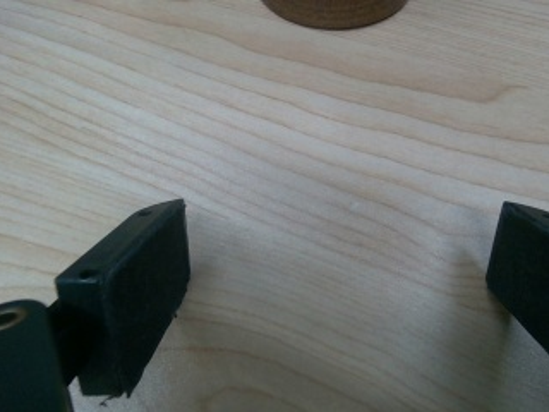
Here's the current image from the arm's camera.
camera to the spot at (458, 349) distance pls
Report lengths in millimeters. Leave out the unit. 90
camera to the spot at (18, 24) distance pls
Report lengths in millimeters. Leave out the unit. 161
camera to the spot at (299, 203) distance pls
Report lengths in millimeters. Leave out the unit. 112
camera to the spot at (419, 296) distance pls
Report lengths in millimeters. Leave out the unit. 97
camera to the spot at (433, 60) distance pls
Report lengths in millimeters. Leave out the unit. 136
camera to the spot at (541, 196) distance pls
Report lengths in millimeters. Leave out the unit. 107
